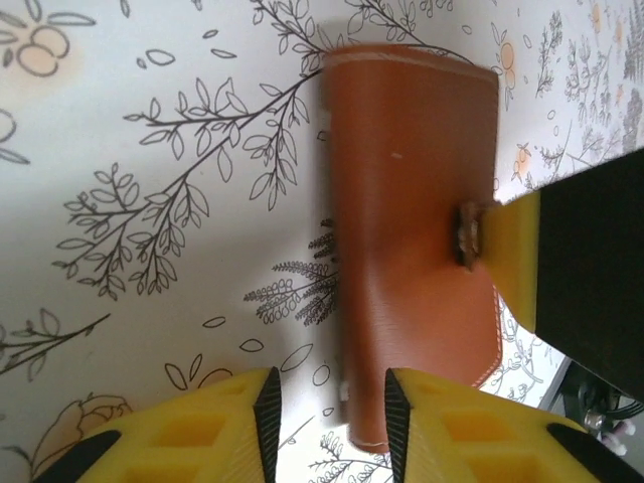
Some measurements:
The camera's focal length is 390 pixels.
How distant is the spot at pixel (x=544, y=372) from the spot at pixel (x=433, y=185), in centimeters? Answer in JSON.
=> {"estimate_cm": 17.8}
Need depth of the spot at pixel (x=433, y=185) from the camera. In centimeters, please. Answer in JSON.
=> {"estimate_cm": 11.6}
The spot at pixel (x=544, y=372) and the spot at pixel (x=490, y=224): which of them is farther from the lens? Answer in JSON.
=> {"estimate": "spot at pixel (x=544, y=372)"}
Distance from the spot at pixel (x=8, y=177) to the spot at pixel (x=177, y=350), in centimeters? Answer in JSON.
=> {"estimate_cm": 4.3}
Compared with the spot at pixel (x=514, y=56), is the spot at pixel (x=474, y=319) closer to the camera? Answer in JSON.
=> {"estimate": true}
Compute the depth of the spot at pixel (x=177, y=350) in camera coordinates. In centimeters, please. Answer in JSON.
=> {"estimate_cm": 8.2}
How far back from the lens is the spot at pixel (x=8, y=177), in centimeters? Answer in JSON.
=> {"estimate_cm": 6.2}
